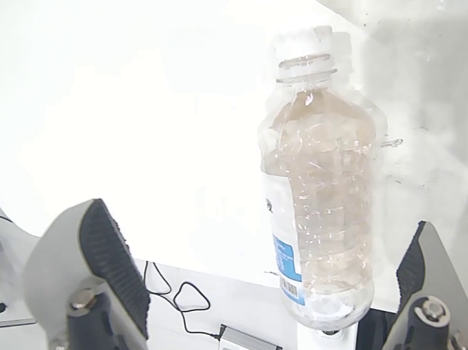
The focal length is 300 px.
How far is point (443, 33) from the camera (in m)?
0.157
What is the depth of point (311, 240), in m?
0.176
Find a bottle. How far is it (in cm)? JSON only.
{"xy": [316, 143], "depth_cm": 15.4}
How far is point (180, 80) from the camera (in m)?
0.213
